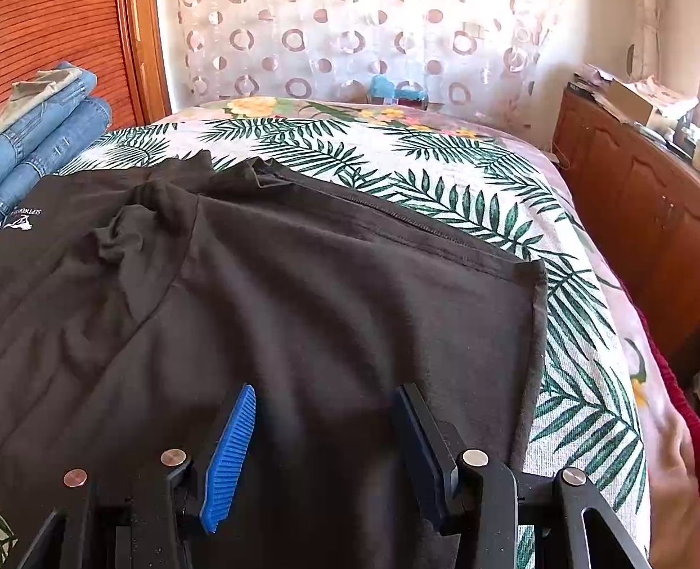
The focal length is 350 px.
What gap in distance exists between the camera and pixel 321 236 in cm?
20.3

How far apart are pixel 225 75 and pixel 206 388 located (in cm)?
224.6

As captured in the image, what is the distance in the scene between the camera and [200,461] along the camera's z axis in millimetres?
74

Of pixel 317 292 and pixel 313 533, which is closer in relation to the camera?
pixel 313 533

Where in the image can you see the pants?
(270, 314)

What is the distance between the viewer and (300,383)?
0.142 metres

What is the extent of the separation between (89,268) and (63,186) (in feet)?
0.563

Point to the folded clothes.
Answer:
(16,164)

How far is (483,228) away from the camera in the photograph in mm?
241

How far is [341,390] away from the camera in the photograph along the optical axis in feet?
0.464

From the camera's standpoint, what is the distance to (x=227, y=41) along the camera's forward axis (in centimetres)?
165.6

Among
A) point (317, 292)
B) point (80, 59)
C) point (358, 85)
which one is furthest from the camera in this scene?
point (358, 85)

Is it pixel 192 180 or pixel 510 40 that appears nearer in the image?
pixel 192 180

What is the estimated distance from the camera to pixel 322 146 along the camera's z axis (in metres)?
0.332

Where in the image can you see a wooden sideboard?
[664, 213]

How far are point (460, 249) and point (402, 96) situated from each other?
5.924 feet

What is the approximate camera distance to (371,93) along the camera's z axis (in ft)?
5.769

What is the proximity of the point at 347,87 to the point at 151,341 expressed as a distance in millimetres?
2019

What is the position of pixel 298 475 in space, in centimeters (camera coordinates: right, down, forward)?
(-1.8, 7.0, 11.7)

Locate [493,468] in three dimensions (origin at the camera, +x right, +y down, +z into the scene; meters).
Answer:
(0.036, 0.043, 0.072)
